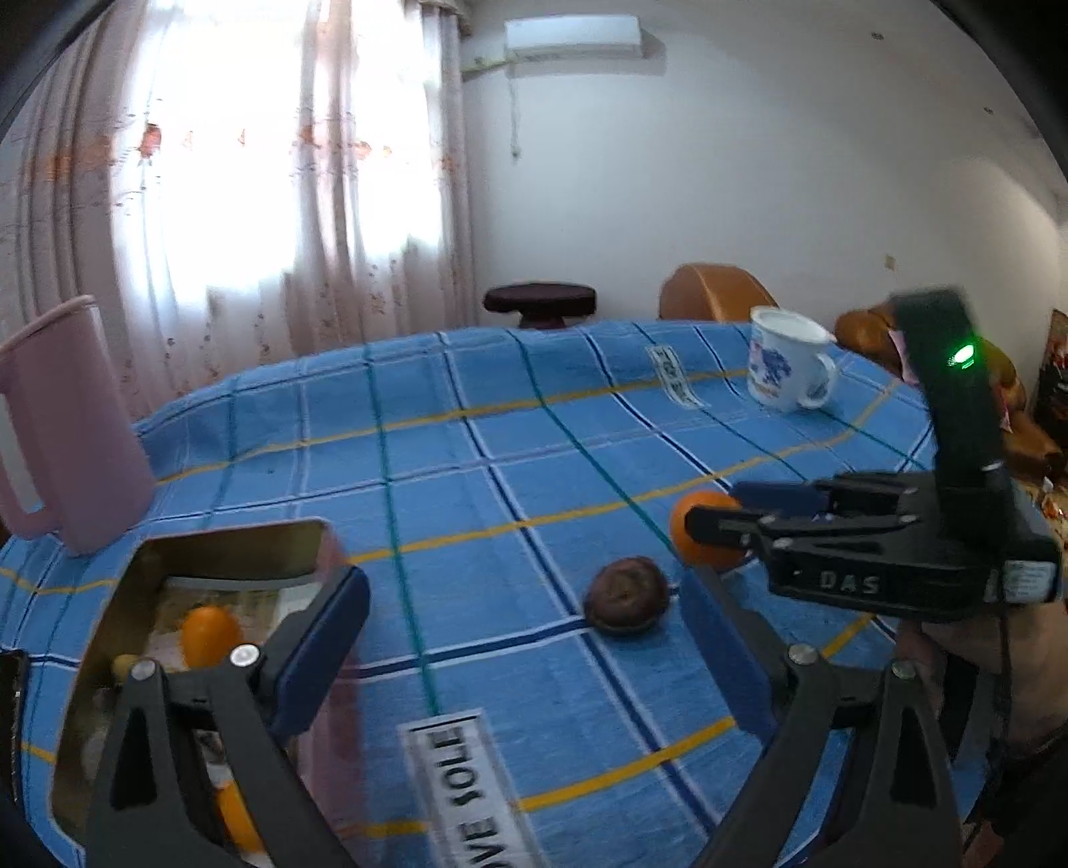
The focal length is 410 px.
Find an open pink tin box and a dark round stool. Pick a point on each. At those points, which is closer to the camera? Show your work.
Open pink tin box: pixel (233, 534), depth ≈ 18.1 cm
Dark round stool: pixel (539, 300), depth ≈ 192.8 cm
Compare the depths: 18.1 < 192.8
Closer: open pink tin box
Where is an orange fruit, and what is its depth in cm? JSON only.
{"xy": [210, 633], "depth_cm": 14.1}
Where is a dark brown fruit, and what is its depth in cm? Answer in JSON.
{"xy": [626, 593], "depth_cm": 17.7}
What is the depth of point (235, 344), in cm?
94.1
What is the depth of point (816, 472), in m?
0.28
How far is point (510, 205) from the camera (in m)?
2.18
